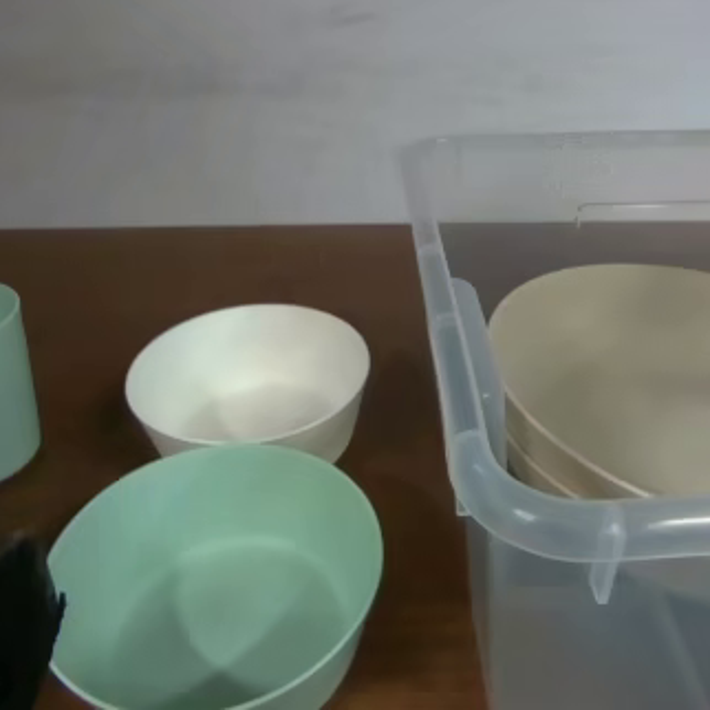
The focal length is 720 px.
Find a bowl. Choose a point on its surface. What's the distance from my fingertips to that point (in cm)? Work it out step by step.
Where the fingertips would meet: at (397, 568), depth ≈ 9.5 cm
Bowl: at (252, 375), depth ≈ 40.4 cm
Forward = object depth − fingertip depth = 40.4 − 9.5 = 30.9 cm
Right of the fingertips ≈ -8.5 cm
Down from the fingertips ≈ 0.1 cm
Straight-line distance = √(forward² + right² + down²) = √(30.9² + (-8.5)² + 0.1²) = 32.0 cm
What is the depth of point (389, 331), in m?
0.47
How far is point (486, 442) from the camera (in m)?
0.17
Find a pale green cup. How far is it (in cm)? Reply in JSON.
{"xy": [217, 558], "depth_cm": 30.6}
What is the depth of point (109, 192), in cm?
62.6
